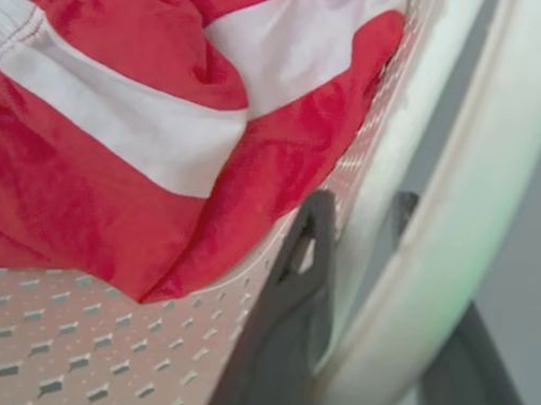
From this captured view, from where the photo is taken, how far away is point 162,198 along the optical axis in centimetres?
19.2

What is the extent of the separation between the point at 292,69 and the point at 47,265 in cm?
11.5

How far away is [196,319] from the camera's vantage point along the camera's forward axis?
197 millimetres

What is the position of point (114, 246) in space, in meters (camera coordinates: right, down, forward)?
(-0.054, 0.015, 0.197)

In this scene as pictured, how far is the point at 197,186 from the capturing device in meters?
0.194

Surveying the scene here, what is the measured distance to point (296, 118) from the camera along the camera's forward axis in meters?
0.203

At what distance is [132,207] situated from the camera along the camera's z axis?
194 mm

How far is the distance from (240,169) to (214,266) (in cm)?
3.8

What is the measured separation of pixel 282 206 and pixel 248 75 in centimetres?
5.2

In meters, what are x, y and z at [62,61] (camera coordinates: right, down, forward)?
(-0.070, -0.048, 0.187)

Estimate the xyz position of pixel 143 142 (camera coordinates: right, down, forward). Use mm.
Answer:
(-43, -21, 189)

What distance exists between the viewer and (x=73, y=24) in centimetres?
18.7

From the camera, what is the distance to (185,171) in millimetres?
191

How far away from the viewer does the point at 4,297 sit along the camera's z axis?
0.655 feet

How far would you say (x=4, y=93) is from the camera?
19.1 centimetres
